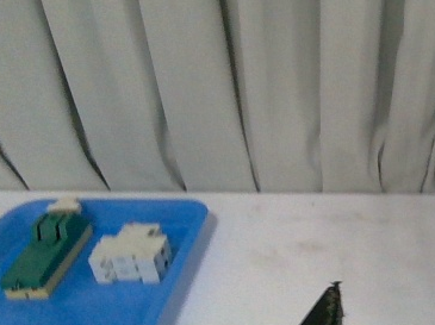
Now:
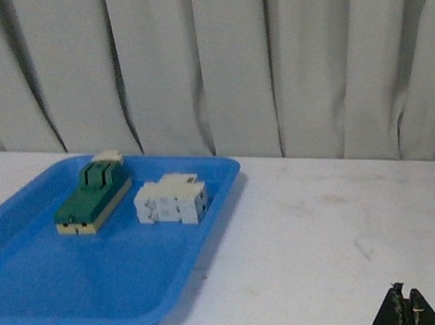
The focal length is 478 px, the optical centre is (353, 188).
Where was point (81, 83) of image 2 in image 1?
[34, 122]
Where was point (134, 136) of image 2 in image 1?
[97, 172]
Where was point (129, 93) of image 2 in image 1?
[86, 131]
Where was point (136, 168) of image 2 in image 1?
[97, 212]
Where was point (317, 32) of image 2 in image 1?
[286, 66]
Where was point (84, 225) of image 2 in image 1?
[34, 290]
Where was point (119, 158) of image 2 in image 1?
[76, 207]
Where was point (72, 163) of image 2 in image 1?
[26, 211]
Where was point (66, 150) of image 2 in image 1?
[27, 188]
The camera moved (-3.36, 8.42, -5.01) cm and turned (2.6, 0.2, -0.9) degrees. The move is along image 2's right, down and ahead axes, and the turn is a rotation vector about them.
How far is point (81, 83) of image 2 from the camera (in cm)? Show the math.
Same point in image 1: (34, 122)
Lens distortion: small
Corrected for the turn = (34, 122) rotated by (-2.6, -0.2, 0.9) degrees = (34, 139)
Parallax in y = 139 - 83 = 56 px
Pixels from centre = 139 - 188 = -49 px
Depth = (focal length * move down - pixels from centre * move ahead) / parallax = (478 * 8.42 - (-49) * (-5.01)) / 56 = (4024.76 - 245.49) / 56 = 3779.27 / 56 = 67.5 cm
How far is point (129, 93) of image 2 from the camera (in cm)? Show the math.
Same point in image 1: (86, 131)
Lens distortion: small
Corrected for the turn = (86, 131) rotated by (-2.6, -0.2, 0.9) degrees = (86, 149)
Parallax in y = 149 - 93 = 56 px
Pixels from centre = 149 - 188 = -39 px
Depth = (focal length * move down - pixels from centre * move ahead) / parallax = (478 * 8.42 - (-39) * (-5.01)) / 56 = (4024.76 - 195.39) / 56 = 3829.37 / 56 = 68.4 cm
